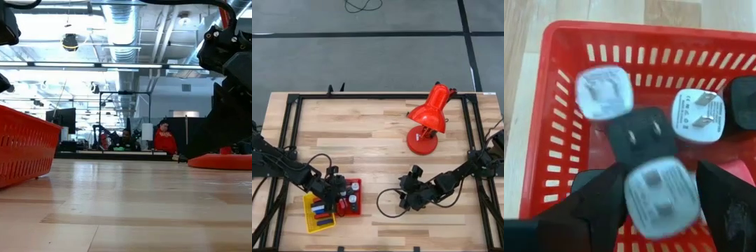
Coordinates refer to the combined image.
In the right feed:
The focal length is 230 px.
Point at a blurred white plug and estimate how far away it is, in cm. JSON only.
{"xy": [661, 198], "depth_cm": 9.2}
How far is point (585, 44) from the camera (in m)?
0.114
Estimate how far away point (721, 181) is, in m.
0.081
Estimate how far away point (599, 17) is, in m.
0.178
